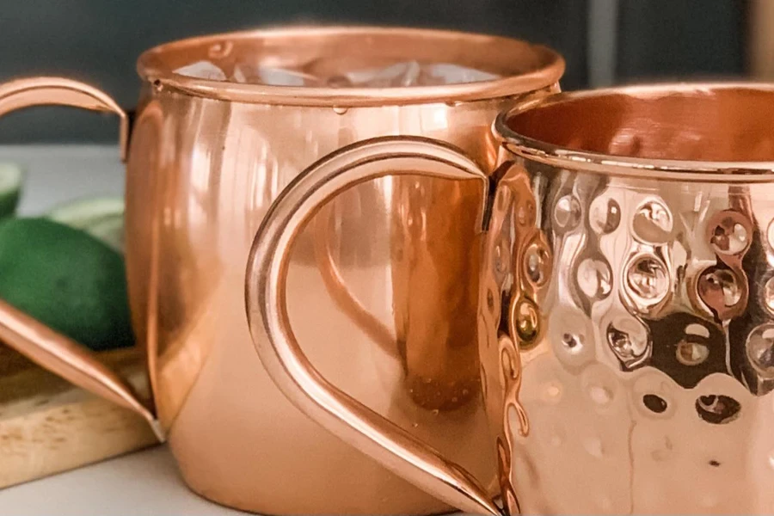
From end to end, how long is the mug rim @ <353, 94>? Give it in mm. -> The length of the mug rim @ <353, 94> is about 86 millimetres.
